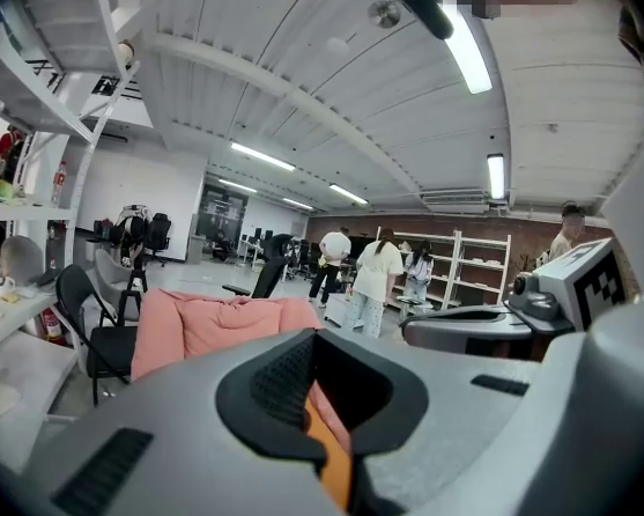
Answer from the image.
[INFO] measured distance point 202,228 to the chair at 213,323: 16.6 feet
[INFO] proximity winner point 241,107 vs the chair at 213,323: the chair at 213,323
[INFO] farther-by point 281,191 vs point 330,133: 8.7 feet
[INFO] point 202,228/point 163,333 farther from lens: point 202,228
